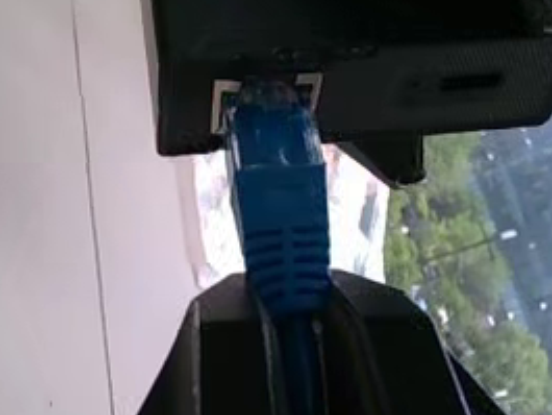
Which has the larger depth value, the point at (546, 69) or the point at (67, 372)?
point at (67, 372)
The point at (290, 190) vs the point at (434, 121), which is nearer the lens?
point at (290, 190)
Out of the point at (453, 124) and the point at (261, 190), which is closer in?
point at (261, 190)
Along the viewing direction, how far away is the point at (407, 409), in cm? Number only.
6.8
